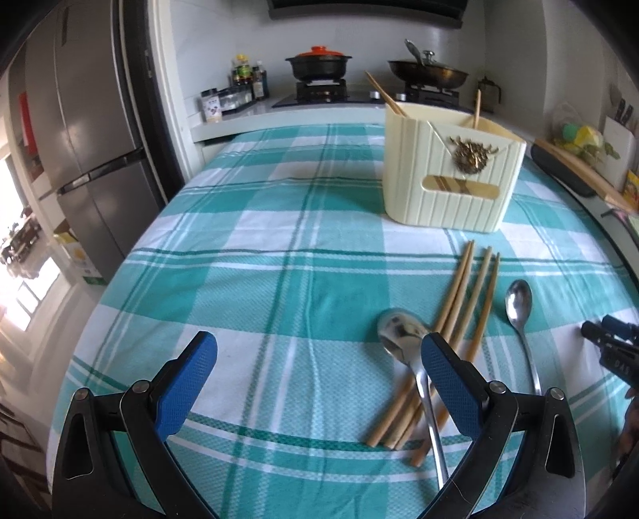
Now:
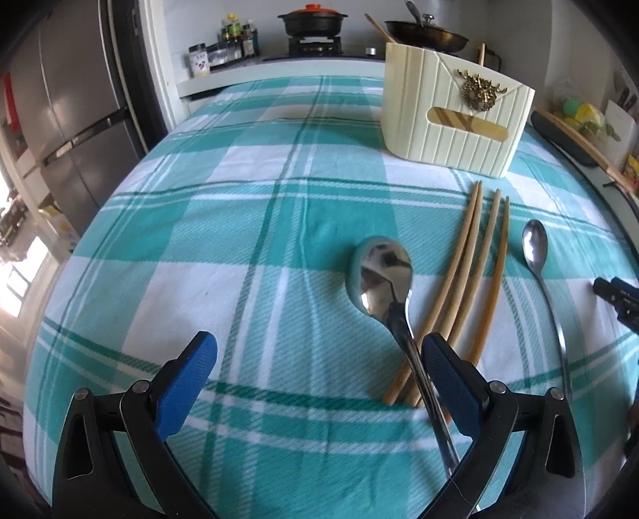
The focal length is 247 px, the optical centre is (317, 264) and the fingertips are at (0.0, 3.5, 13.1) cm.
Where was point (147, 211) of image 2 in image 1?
[171, 271]
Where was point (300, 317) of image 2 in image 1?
[305, 378]
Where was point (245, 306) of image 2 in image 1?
[261, 368]
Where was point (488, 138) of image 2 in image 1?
[480, 198]
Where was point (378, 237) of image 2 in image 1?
[374, 309]
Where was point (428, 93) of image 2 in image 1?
[422, 163]
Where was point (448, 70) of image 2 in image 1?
[441, 139]
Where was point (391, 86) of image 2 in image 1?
[390, 155]
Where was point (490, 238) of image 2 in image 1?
[475, 300]
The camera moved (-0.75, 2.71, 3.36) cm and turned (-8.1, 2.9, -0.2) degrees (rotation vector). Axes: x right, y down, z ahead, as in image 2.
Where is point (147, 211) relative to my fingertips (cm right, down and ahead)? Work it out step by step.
In image 1: (171, 271)
Lens distortion: too large to triangulate
Estimated depth ≈ 19.9 cm
Right of the camera ≈ -16.8 cm
Down from the camera ≈ -5.3 cm
Offset = (right, down, depth) - fingertips = (-16.8, -5.3, 19.9) - (0.0, 3.5, 13.1) = (-16.8, -8.8, 6.8) cm
Is that point where the fingertips would close? no
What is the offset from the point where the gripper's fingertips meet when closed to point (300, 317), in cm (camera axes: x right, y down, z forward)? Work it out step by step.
In image 1: (305, 378)
Lens distortion: too large to triangulate
Estimated depth ≈ 13.2 cm
Right of the camera = (x - centre x) · depth / focal length = (300 - 317) · 13.2 / 247 = -0.9 cm
Down from the camera = (y - centre y) · depth / focal length = (317 - 264) · 13.2 / 247 = 2.8 cm
Offset = (right, down, depth) - fingertips = (-0.9, 2.8, 13.2) - (0.0, 3.5, 13.1) = (-0.9, -0.7, 0.1) cm
Is that point where the fingertips would close? yes
